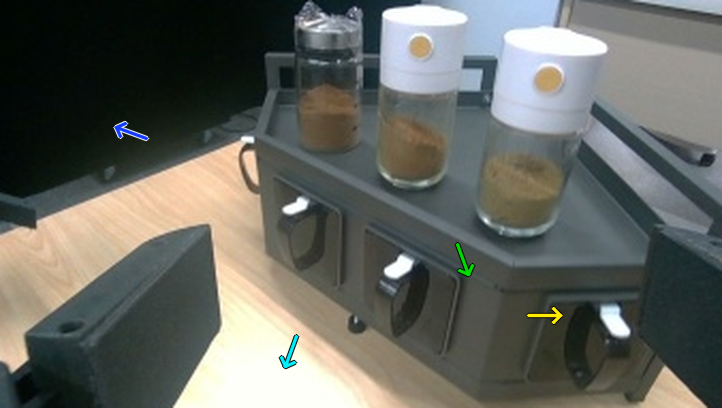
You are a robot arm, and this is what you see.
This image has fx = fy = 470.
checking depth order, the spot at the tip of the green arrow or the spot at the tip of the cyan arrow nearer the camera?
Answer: spot at the tip of the green arrow
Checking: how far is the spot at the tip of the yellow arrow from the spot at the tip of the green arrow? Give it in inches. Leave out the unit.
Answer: 2.5
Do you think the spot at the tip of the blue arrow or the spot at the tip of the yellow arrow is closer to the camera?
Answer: spot at the tip of the yellow arrow
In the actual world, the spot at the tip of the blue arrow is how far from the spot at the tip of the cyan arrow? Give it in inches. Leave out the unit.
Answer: 60.1
